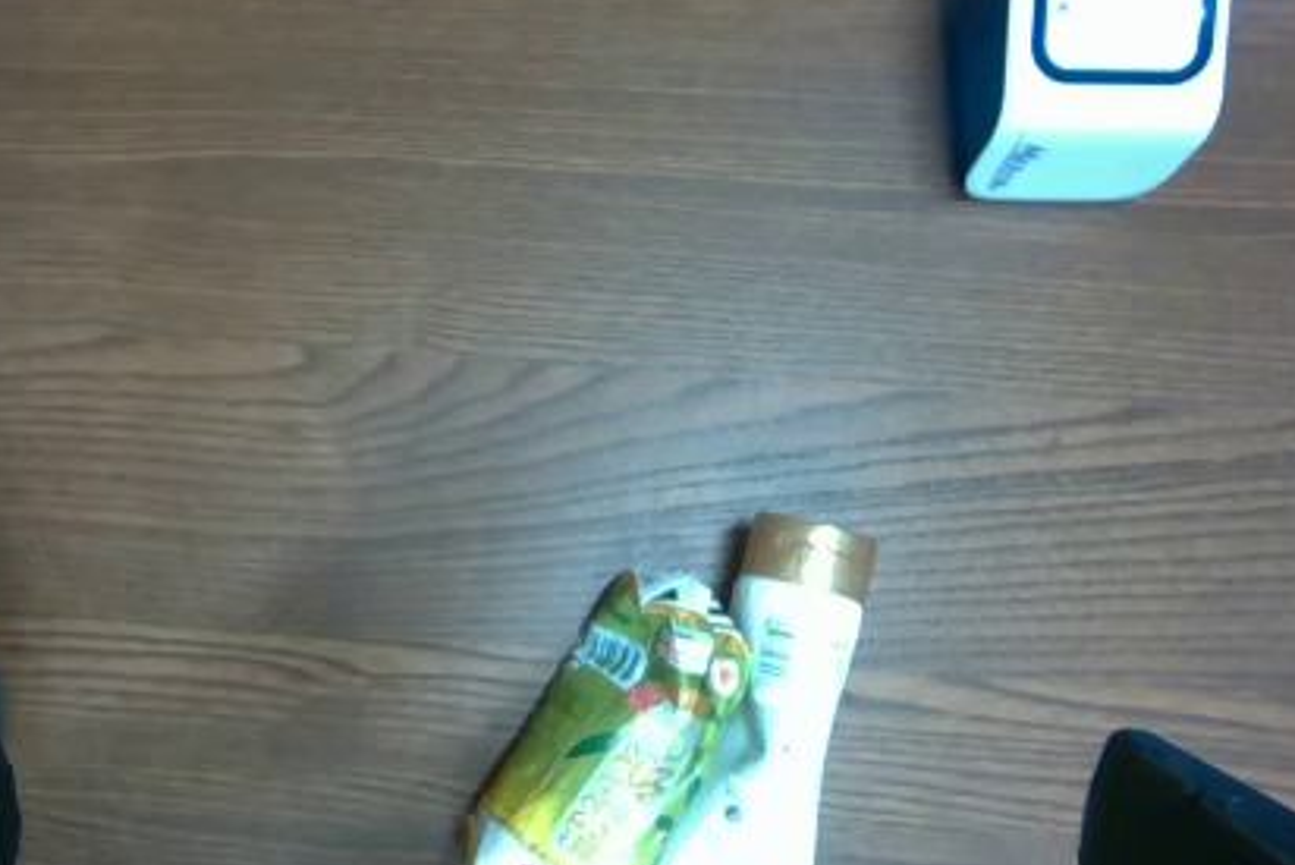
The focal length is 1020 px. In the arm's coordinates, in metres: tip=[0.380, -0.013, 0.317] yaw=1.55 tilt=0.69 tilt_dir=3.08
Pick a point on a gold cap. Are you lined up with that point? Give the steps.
Gold cap: pixel (803, 552)
Spot straight below the gripper: (503, 700)
Gap right in the picture ~ 0.109 m
Gap up in the picture ~ 0.054 m
Picture right, in the arm's axes = (cos(yaw), sin(yaw)) = (cos(1.55), sin(1.55)) = (0.021, 1.000)
Picture up, in the arm's axes = (-sin(yaw), cos(yaw)) = (-1.000, 0.021)
Move = gap right * picture right + gap up * picture up = 0.109 * (0.021, 1.000) + 0.054 * (-1.000, 0.021) = (-0.052, 0.110) m
Goal = tip + move = (0.380, -0.013) + (-0.052, 0.110) = (0.328, 0.097) m
Length of the move = sqrt((-0.052)**2 + 0.110**2) = 0.122 m
Lined up (within 0.02 m)? 0.122 >= 0.02, so no
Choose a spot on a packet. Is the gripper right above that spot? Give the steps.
Packet: pixel (579, 806)
Spot straight below the gripper: (503, 700)
Gap right in the picture ~ 0.027 m
Gap up in the picture ~ -0.035 m
Picture right, in the arm's axes = (cos(yaw), sin(yaw)) = (cos(1.55), sin(1.55)) = (0.021, 1.000)
Picture up, in the arm's axes = (-sin(yaw), cos(yaw)) = (-1.000, 0.021)
Move = gap right * picture right + gap up * picture up = 0.027 * (0.021, 1.000) + (-0.035) * (-1.000, 0.021) = (0.036, 0.026) m
Goal = tip + move = (0.380, -0.013) + (0.036, 0.026) = (0.416, 0.013) m
Length of the move = sqrt(0.036**2 + 0.026**2) = 0.044 m
Lined up (within 0.02 m)? 0.044 >= 0.02, so no
